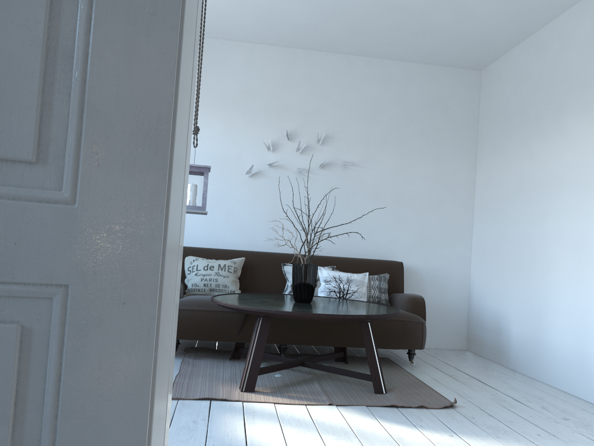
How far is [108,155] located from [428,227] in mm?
4612

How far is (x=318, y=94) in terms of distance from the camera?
4.97 m

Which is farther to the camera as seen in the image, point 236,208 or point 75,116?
point 236,208

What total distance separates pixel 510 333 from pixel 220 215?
108 inches

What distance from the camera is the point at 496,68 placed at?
4.90 metres

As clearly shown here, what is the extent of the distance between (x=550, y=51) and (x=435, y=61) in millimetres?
1211

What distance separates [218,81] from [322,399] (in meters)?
3.16

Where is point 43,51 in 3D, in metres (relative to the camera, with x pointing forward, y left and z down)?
(0.73, 0.36, -0.25)

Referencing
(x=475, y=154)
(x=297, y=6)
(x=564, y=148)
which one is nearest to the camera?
(x=564, y=148)

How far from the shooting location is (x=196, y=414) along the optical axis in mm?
2585

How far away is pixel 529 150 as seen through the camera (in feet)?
14.0

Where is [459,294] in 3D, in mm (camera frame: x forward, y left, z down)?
(5099, -1613, 611)

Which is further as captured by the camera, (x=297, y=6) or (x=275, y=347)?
(x=275, y=347)

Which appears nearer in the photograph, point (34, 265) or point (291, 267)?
point (34, 265)

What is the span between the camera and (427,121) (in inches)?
201

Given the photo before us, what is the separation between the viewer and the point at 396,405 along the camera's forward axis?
9.62ft

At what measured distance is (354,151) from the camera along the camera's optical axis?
16.4 feet

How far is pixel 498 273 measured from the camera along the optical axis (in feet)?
15.1

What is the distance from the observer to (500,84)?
4.80 m

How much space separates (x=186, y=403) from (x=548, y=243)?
288cm

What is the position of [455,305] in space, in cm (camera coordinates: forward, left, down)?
(509, -156, 72)

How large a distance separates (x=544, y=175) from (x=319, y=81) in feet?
7.28

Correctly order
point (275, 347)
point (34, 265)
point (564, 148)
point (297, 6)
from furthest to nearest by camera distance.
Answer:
point (275, 347), point (297, 6), point (564, 148), point (34, 265)
